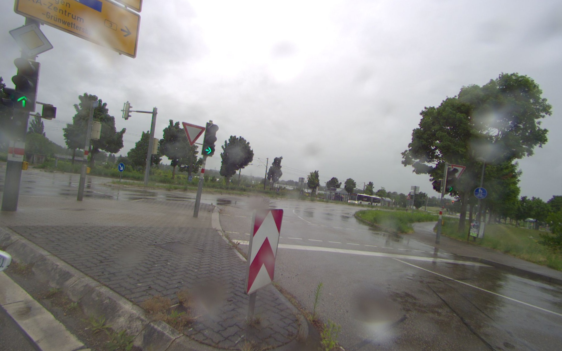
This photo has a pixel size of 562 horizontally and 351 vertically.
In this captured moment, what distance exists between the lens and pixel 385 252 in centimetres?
912

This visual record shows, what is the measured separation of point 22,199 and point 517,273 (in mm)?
15523

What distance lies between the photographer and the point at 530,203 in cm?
7433

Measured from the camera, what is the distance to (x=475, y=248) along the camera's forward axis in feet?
44.4

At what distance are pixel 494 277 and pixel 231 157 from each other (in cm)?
4534

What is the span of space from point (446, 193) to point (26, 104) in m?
15.1

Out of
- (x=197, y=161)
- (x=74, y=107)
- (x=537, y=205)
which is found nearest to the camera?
(x=74, y=107)

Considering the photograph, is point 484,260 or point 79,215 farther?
point 484,260

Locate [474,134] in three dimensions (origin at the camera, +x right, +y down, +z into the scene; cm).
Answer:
(1060, -256, 1590)

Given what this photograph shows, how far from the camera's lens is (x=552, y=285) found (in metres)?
8.27

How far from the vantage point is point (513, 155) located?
16.1 meters

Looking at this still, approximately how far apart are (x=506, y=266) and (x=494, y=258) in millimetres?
1427

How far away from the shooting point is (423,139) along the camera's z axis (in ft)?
62.2

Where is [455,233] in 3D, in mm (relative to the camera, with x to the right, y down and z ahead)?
(11190, 3097, 18623)

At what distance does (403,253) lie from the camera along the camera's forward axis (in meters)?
9.57

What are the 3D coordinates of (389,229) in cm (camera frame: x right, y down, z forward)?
(592, 247, 1599)

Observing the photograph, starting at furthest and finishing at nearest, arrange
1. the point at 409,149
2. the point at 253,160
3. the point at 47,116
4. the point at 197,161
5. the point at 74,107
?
the point at 197,161, the point at 253,160, the point at 74,107, the point at 409,149, the point at 47,116

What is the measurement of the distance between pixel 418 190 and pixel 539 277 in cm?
2144

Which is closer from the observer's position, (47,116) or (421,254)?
(47,116)

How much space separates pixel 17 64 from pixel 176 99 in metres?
3.94

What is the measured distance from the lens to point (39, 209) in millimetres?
7603

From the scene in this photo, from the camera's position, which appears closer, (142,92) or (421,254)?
(142,92)

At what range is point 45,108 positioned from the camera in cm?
718
